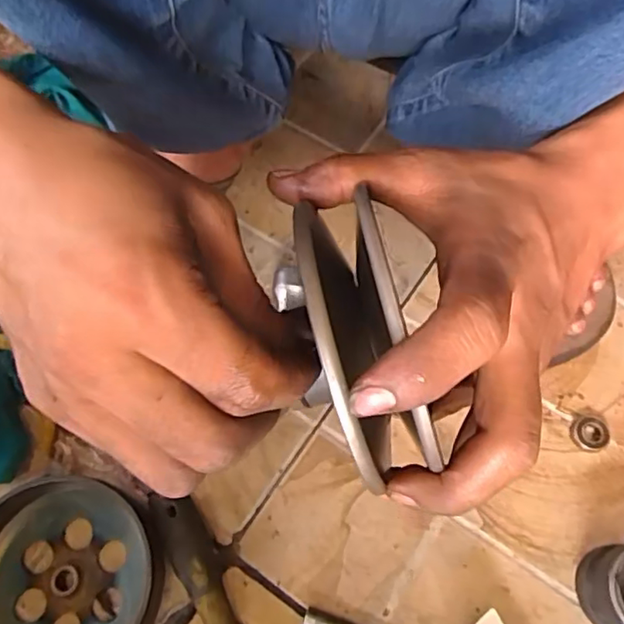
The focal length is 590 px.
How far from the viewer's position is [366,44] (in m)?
0.398

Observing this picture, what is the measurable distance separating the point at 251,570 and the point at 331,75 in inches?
15.85

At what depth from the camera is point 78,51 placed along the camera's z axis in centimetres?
23.4

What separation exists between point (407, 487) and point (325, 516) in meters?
0.187

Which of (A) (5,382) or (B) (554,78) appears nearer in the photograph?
(B) (554,78)

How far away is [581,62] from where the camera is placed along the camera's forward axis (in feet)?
0.697

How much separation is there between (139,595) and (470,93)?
0.338m

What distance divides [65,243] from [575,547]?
14.06 inches

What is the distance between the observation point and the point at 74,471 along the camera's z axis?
1.281ft

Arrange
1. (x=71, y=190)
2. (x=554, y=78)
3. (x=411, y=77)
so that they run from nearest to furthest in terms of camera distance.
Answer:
(x=71, y=190), (x=554, y=78), (x=411, y=77)

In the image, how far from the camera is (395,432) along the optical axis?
0.402m

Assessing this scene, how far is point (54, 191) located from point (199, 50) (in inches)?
8.07

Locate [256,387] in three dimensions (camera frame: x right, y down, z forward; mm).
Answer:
(-16, 22, 173)

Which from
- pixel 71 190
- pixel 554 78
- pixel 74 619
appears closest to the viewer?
pixel 71 190

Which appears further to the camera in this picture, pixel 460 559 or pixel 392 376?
pixel 460 559

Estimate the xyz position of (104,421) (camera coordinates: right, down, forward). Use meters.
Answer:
(-0.064, 0.034, 0.181)

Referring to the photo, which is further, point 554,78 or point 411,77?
point 411,77

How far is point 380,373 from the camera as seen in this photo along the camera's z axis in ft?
0.567

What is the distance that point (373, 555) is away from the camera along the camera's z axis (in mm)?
372

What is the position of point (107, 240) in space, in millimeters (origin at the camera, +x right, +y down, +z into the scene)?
(-55, -19, 159)

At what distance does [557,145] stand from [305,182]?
0.107 m

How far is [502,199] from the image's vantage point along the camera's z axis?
22.2cm

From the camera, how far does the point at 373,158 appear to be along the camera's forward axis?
24.0 cm
